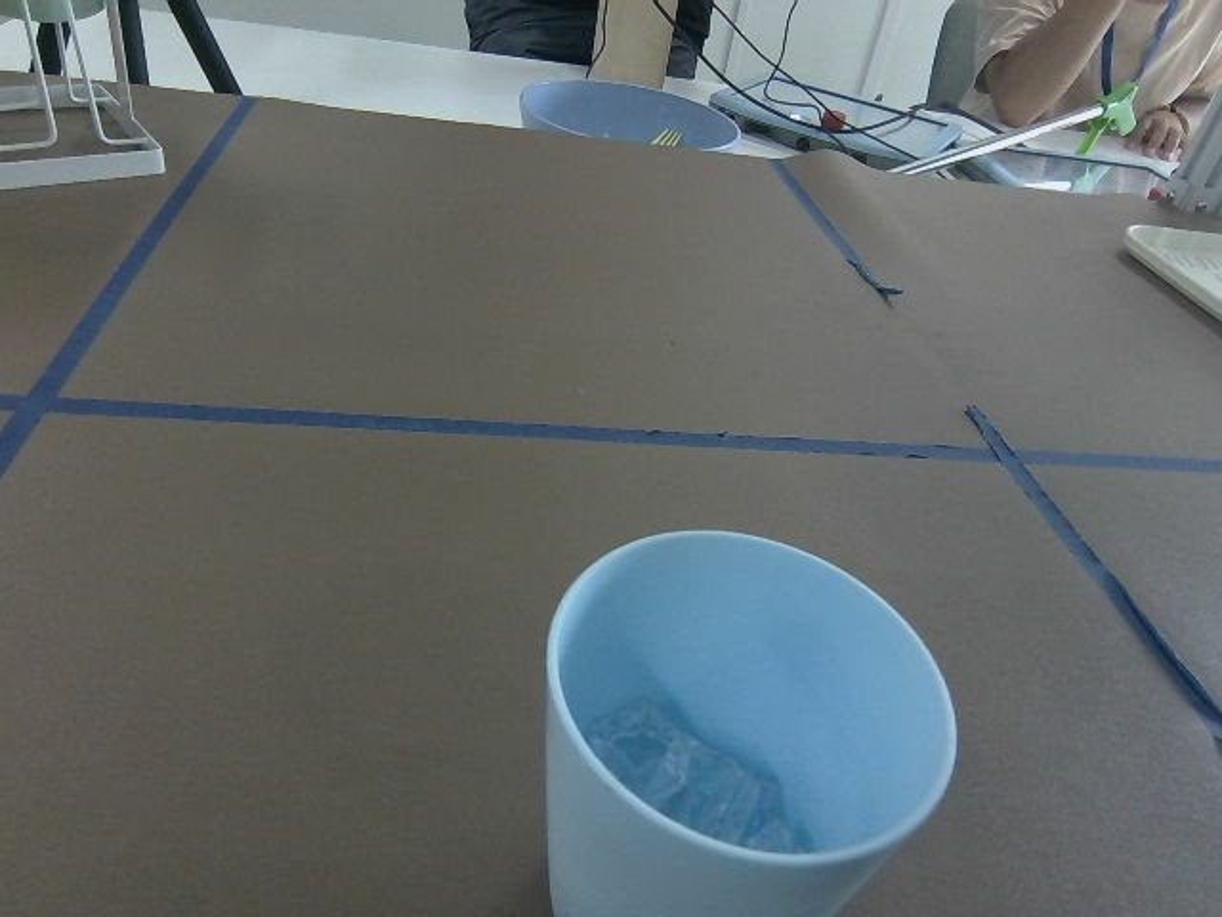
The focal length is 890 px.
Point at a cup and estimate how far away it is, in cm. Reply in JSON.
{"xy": [791, 669], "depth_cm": 20.2}
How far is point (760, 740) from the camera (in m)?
0.21
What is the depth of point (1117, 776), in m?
0.26
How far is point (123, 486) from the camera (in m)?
0.30
